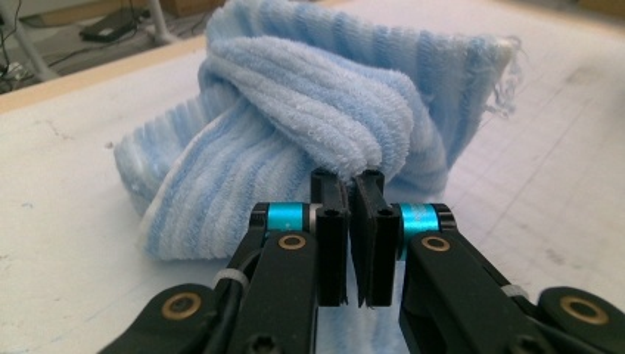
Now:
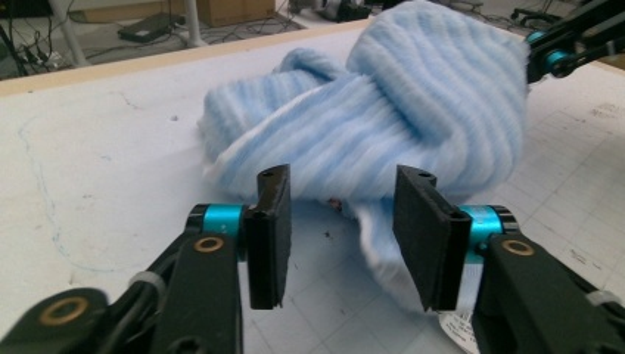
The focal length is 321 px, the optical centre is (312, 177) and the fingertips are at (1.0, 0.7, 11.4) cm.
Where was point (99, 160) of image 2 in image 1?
[19, 209]
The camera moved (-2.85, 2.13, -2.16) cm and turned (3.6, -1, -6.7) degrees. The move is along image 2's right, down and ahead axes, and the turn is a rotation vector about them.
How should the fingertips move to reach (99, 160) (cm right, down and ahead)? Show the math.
Same point in image 1: (19, 209)
Lens distortion: small
With the camera's turn undone = (19, 209) rotated by (-3.6, 1, 6.7) degrees = (25, 195)
Shift in x = 25 - 99 = -74 px
Pixels from centre = 25 - 312 = -287 px
Depth = (focal length · move right - pixels from centre · move ahead) / shift = (321 · (-2.85) - (-287) · (-2.16)) / (-74) = (-914.85 - 619.92) / (-74) = -1534.77 / (-74) = 20.7 cm
Right of the camera ≈ -13.9 cm
Down from the camera ≈ -1.1 cm
From the fingertips = (right, down, depth) - fingertips = (-13.9, -1.1, 20.7) - (1.0, 0.7, 11.4) = (-14.9, -1.8, 9.3) cm
Between the fingers? no
